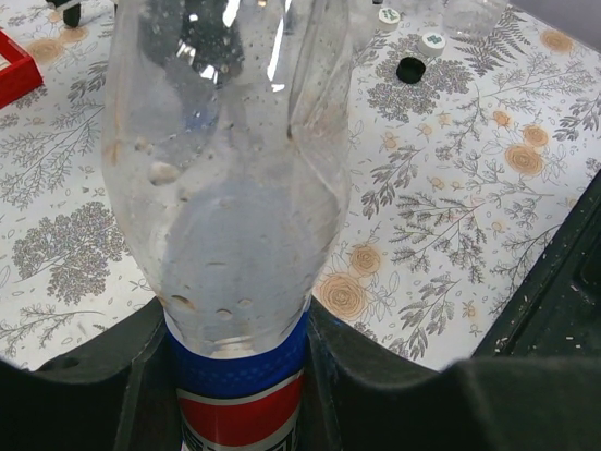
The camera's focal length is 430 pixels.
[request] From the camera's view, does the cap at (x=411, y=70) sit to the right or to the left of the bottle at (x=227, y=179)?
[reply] right
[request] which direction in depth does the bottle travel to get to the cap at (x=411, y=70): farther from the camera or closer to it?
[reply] farther
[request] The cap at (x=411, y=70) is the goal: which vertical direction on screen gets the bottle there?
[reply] up
